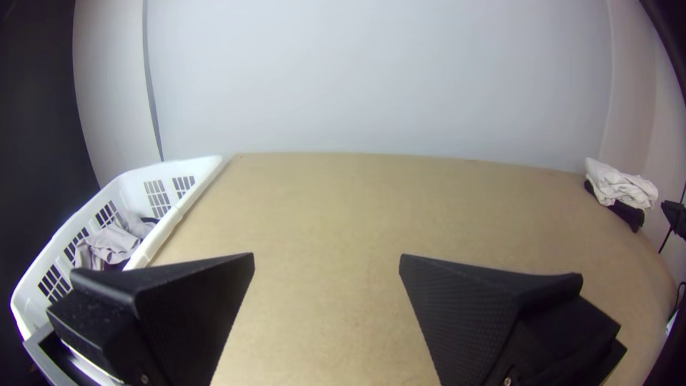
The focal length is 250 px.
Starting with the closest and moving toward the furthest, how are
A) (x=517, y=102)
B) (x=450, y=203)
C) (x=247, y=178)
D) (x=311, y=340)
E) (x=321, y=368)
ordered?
(x=321, y=368) → (x=311, y=340) → (x=450, y=203) → (x=247, y=178) → (x=517, y=102)

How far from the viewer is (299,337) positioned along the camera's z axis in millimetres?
195

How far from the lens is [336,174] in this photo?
1.558 ft

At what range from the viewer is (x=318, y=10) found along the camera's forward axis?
49.6cm

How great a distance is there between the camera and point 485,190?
422 millimetres

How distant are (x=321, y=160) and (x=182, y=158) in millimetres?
531

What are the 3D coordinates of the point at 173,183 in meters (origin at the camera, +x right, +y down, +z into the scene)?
(-0.397, -0.038, 0.555)

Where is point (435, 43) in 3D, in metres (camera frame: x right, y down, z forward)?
(0.289, -0.405, 0.509)

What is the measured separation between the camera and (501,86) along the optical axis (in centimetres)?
53.3

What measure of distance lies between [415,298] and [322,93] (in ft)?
2.005

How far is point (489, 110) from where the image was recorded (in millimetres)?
576

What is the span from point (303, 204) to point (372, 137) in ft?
1.213

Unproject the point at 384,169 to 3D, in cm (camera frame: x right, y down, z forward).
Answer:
(12.1, -5.8, 49.4)

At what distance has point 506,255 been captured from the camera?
0.868 ft

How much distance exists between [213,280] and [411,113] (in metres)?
0.662

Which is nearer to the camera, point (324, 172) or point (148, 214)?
point (324, 172)

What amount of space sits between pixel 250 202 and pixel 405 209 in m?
0.248

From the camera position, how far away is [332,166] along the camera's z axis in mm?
504

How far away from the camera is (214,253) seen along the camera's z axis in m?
0.286

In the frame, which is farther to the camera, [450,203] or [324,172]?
[324,172]

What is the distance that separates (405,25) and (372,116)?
272mm

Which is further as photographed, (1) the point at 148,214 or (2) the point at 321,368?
(1) the point at 148,214

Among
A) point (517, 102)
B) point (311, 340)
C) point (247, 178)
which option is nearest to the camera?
point (311, 340)
